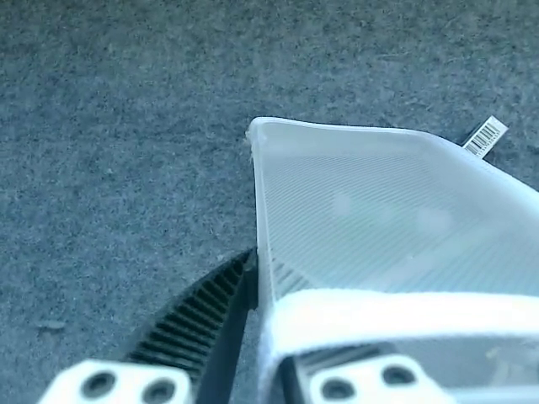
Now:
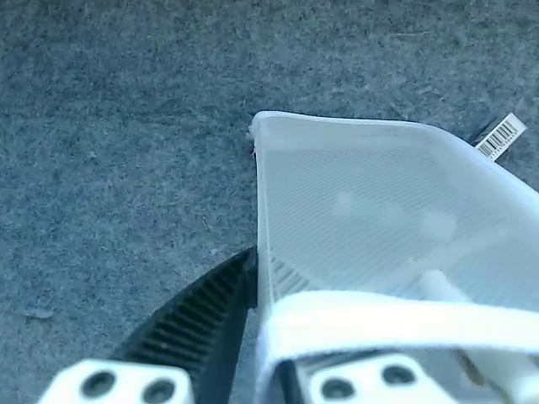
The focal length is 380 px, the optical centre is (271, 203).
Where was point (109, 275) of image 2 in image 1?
[120, 285]
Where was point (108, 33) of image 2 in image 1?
[128, 66]
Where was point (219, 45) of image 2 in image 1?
[225, 72]
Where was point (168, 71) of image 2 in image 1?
[180, 96]
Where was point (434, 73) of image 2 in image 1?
[418, 87]
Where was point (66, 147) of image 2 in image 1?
[87, 166]
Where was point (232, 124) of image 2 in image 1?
[237, 140]
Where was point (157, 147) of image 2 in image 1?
[168, 163]
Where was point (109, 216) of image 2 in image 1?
[123, 228]
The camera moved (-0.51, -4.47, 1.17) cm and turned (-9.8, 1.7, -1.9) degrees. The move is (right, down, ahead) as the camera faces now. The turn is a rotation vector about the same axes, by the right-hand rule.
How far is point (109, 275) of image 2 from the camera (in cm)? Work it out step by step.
Match in image 1: (120, 285)
Lens distortion: small
Without the rotation = (120, 285) rotated by (9.8, -1.7, 1.9) degrees = (109, 214)
Parallax in y = 214 − 275 = -61 px
Pixels from centre = 214 − 203 = 11 px
Depth = (focal length × move down − pixels from centre × move ahead) / parallax = (380 × (-4.47) − 11 × 1.17) / (-61) = (-1698.6 − 12.87) / (-61) = -1711.47 / (-61) = 28.1 cm
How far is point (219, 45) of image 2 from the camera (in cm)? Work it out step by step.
Match in image 1: (225, 72)
Lens distortion: small
Without the rotation = (225, 72) rotated by (9.8, -1.7, 1.9) degrees = (215, -9)
Parallax in y = -9 − 45 = -54 px
Pixels from centre = -9 − 203 = -212 px
Depth = (focal length × move down − pixels from centre × move ahead) / parallax = (380 × (-4.47) − (-212) × 1.17) / (-54) = (-1698.6 − (-248.04)) / (-54) = -1450.56 / (-54) = 26.9 cm
